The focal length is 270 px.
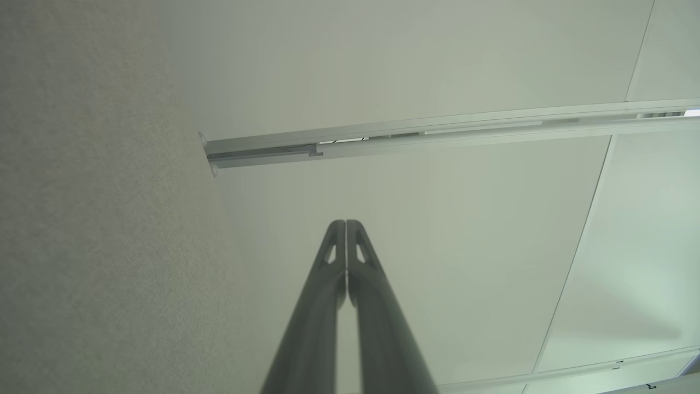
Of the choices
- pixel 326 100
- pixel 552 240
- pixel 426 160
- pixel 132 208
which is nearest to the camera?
pixel 132 208

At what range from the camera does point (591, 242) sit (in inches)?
34.73

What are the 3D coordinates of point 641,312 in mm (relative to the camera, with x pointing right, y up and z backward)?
(1274, -453, -1097)

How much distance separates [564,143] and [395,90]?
1.657 ft

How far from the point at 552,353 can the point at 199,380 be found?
146.4cm

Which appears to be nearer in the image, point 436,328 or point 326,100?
point 326,100

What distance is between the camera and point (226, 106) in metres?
0.60

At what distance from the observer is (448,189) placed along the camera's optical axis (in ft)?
2.50

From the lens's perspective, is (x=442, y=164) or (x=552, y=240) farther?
(x=552, y=240)

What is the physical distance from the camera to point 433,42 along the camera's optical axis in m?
0.60

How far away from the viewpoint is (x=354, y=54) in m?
0.59

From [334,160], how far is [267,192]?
19.8 centimetres

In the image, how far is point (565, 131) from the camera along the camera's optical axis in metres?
0.70

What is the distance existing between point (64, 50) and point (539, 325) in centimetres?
144.2

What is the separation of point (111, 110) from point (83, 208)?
8.2cm

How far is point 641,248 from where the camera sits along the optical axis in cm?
92.2

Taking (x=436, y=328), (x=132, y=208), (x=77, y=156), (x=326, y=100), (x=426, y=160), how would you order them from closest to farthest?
(x=77, y=156) → (x=132, y=208) → (x=326, y=100) → (x=426, y=160) → (x=436, y=328)

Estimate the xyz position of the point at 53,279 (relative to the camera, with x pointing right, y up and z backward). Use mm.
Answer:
(-163, -39, -140)

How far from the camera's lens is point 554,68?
655 millimetres

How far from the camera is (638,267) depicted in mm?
967

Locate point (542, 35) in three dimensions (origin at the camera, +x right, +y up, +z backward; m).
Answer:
(0.463, 0.417, -0.617)

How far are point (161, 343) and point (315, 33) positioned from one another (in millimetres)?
602

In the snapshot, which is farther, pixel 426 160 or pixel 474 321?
pixel 474 321
